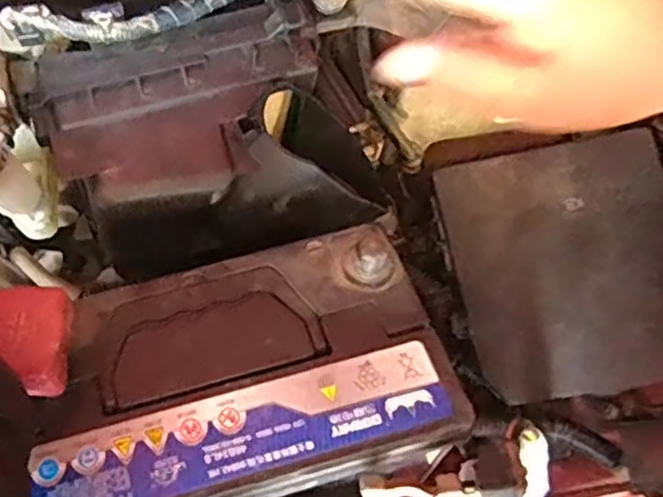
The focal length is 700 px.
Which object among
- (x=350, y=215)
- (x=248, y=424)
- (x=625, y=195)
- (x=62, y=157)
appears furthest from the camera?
(x=625, y=195)

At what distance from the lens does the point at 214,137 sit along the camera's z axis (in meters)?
0.400

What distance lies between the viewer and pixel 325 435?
1.118ft

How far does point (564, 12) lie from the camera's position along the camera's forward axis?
28.7cm

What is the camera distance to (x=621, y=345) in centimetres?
48.4

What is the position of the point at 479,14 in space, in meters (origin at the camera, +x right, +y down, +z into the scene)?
(0.058, -0.094, 0.291)

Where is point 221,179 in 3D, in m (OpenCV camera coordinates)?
(-0.064, -0.040, 0.396)

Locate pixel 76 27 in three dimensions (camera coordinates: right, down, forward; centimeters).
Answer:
(-14.3, -12.5, 37.3)

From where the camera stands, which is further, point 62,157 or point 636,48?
point 62,157

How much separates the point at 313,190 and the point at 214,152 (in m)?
0.063

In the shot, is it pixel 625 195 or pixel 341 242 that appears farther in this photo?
pixel 625 195

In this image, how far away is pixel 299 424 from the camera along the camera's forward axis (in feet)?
1.122

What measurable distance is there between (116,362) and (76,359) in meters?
0.021

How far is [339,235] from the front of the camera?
0.396 m

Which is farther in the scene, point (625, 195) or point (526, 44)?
point (625, 195)

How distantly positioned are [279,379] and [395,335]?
6.4cm

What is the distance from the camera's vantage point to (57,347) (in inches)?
12.30

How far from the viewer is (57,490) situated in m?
0.315

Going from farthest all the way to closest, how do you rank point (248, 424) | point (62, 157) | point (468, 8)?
1. point (62, 157)
2. point (248, 424)
3. point (468, 8)

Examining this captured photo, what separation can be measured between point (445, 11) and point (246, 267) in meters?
0.169

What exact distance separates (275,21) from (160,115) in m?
0.090

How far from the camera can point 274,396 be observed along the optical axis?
0.348 metres

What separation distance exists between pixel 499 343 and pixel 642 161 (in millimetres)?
156
